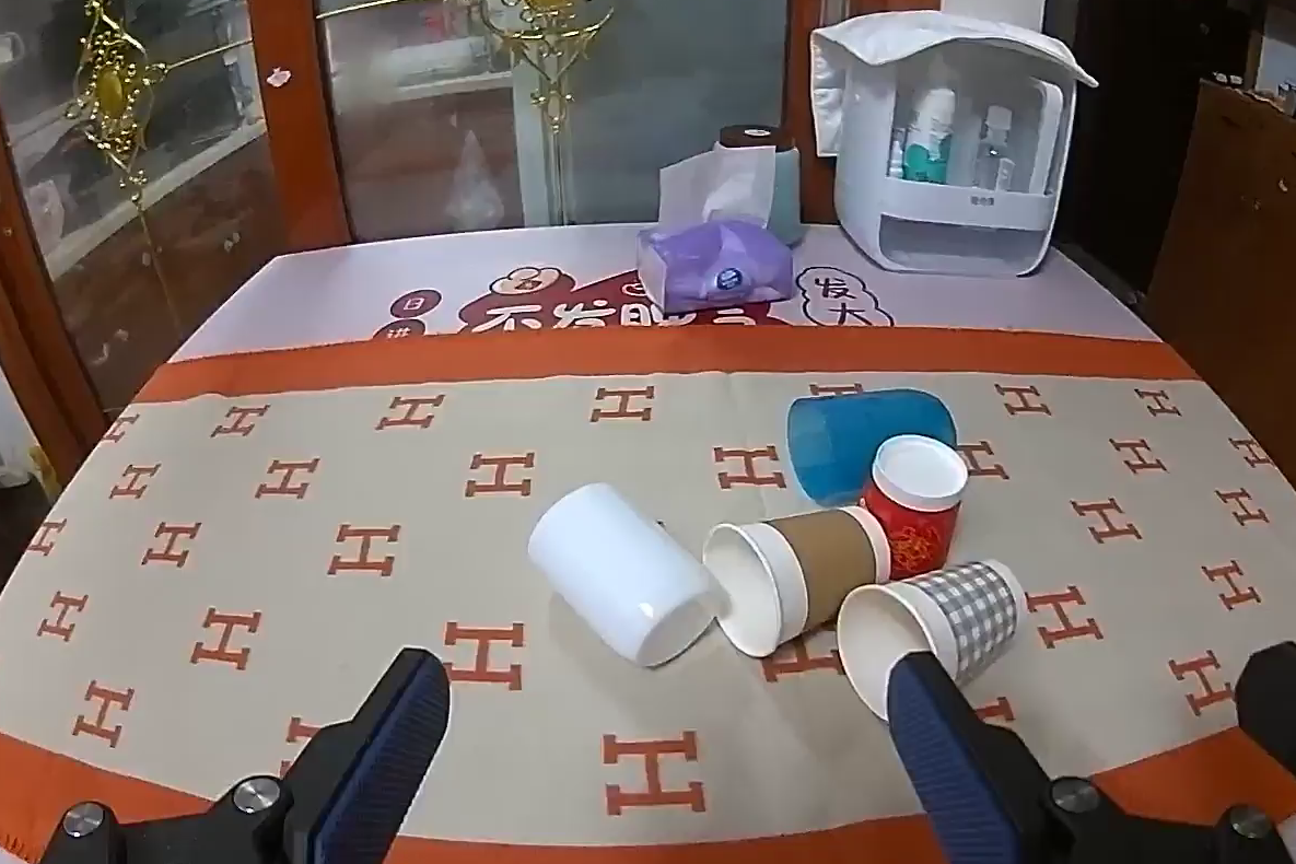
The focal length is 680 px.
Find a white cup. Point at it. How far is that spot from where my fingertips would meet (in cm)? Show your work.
Where the fingertips would meet: at (671, 646), depth ≈ 13.1 cm
White cup: at (621, 571), depth ≈ 33.1 cm
Forward = object depth - fingertip depth = 33.1 - 13.1 = 20.0 cm
Right of the fingertips ≈ -2.5 cm
Down from the fingertips ≈ 1.5 cm
Distance = sqrt(forward^2 + right^2 + down^2) = sqrt(20.0^2 + (-2.5)^2 + 1.5^2) = 20.2 cm
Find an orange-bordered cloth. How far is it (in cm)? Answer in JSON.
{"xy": [272, 550], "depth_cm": 40.0}
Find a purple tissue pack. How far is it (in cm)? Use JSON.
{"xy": [713, 263], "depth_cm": 62.2}
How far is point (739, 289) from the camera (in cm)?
63.4
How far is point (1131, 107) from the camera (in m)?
2.274
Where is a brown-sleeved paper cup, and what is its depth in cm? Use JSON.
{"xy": [795, 565], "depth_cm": 31.9}
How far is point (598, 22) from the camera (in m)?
0.695
